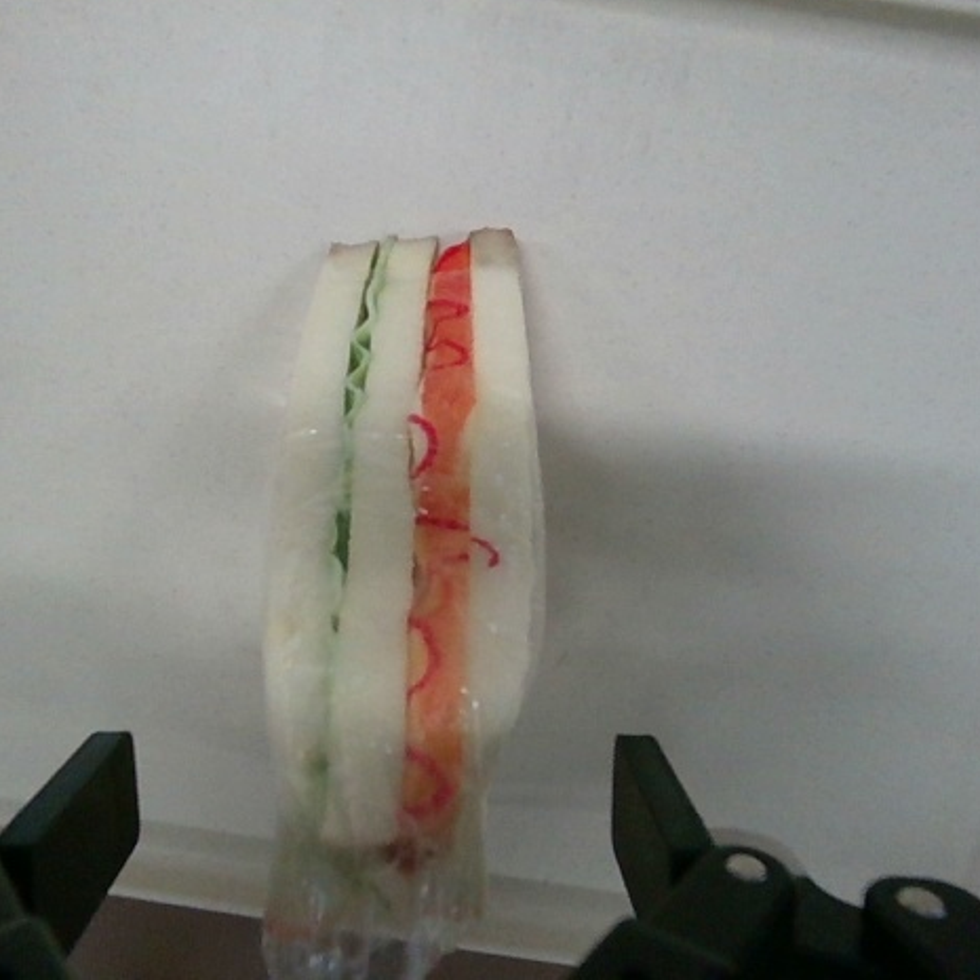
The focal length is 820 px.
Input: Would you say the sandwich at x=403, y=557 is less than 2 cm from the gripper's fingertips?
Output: No.
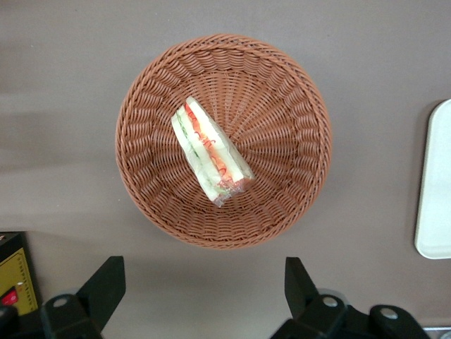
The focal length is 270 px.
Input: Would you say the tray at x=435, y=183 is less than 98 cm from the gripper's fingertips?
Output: Yes.
